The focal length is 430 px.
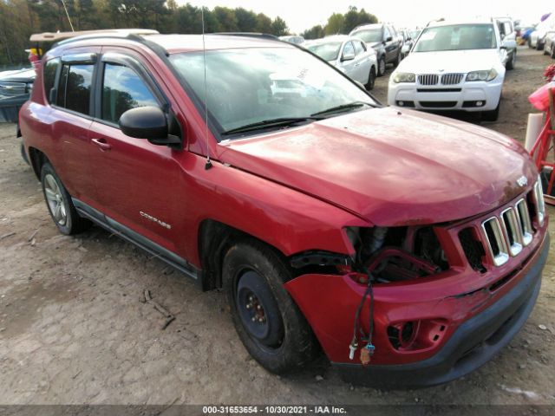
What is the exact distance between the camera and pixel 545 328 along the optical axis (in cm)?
267

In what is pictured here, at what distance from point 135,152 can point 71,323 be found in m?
1.36

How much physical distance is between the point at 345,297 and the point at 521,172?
3.98 ft

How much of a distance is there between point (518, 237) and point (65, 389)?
2643 millimetres

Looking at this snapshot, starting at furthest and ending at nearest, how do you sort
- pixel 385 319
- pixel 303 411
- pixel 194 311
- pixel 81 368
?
pixel 194 311 → pixel 81 368 → pixel 303 411 → pixel 385 319

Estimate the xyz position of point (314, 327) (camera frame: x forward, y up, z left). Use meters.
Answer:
(2.00, -0.56, -0.17)

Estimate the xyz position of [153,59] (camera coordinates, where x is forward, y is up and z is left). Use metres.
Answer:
(2.78, 0.97, 0.81)

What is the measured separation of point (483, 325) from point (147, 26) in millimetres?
34230

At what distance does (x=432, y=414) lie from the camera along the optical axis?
214 cm

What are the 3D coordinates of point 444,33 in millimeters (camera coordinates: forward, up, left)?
(8594, 3530, -3372)

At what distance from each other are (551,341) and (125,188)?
2981mm

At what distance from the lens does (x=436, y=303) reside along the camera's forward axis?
175 cm

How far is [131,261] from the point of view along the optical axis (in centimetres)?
404

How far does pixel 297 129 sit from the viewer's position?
262 centimetres

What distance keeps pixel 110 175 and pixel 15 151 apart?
23.9 ft

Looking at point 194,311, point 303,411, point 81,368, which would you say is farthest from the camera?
point 194,311

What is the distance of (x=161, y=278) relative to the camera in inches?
144

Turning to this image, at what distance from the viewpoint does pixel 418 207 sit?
181cm

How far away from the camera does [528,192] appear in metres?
2.36

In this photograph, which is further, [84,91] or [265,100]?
[84,91]

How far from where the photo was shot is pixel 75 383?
2.54 m

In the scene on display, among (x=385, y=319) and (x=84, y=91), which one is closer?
(x=385, y=319)
